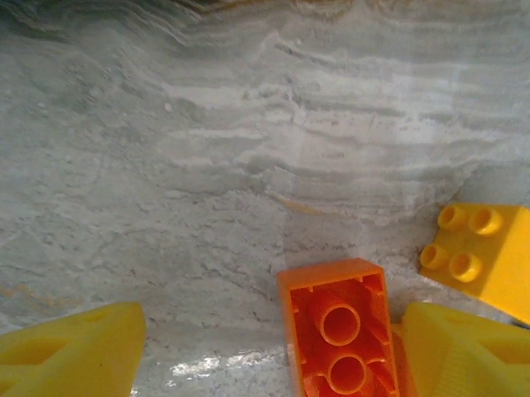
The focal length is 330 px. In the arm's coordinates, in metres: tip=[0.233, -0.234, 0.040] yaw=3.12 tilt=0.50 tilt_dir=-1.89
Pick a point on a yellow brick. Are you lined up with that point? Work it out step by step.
Yellow brick: pixel (476, 252)
Spot straight below the gripper: (262, 296)
Offset right in the image: about 0.067 m
Offset up in the image: about 0.018 m
Image right, in the arm's axes = (cos(yaw), sin(yaw)) = (cos(3.12), sin(3.12)) = (-1.000, 0.022)
Image up, in the arm's axes = (-sin(yaw), cos(yaw)) = (-0.022, -1.000)
Move = offset right * image right + offset up * image up = 0.067 * (-1.000, 0.022) + 0.018 * (-0.022, -1.000) = (-0.067, -0.017) m
Target = tip + move = (0.233, -0.234) + (-0.067, -0.017) = (0.166, -0.251) m
Distance to move = sqrt((-0.067)^2 + (-0.017)^2) = 0.069 m
Lined up (within 0.02 m)? 0.069 >= 0.02, so no
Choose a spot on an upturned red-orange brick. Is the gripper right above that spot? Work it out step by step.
Upturned red-orange brick: pixel (339, 332)
Spot straight below the gripper: (262, 296)
Offset right in the image: about 0.022 m
Offset up in the image: about -0.007 m
Image right, in the arm's axes = (cos(yaw), sin(yaw)) = (cos(3.12), sin(3.12)) = (-1.000, 0.022)
Image up, in the arm's axes = (-sin(yaw), cos(yaw)) = (-0.022, -1.000)
Move = offset right * image right + offset up * image up = 0.022 * (-1.000, 0.022) + (-0.007) * (-0.022, -1.000) = (-0.022, 0.007) m
Target = tip + move = (0.233, -0.234) + (-0.022, 0.007) = (0.211, -0.227) m
Distance to move = sqrt((-0.022)^2 + 0.007^2) = 0.023 m
Lined up (within 0.02 m)? 0.023 >= 0.02, so no
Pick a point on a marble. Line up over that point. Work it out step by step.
Marble: pixel (249, 165)
Spot straight below the gripper: (262, 296)
Offset right in the image: about -0.005 m
Offset up in the image: about 0.048 m
Image right, in the arm's axes = (cos(yaw), sin(yaw)) = (cos(3.12), sin(3.12)) = (-1.000, 0.022)
Image up, in the arm's axes = (-sin(yaw), cos(yaw)) = (-0.022, -1.000)
Move = offset right * image right + offset up * image up = -0.005 * (-1.000, 0.022) + 0.048 * (-0.022, -1.000) = (0.004, -0.048) m
Target = tip + move = (0.233, -0.234) + (0.004, -0.048) = (0.237, -0.282) m
Distance to move = sqrt(0.004^2 + (-0.048)^2) = 0.048 m
Lined up to begin with (within 0.02 m)? 0.048 >= 0.02, so no
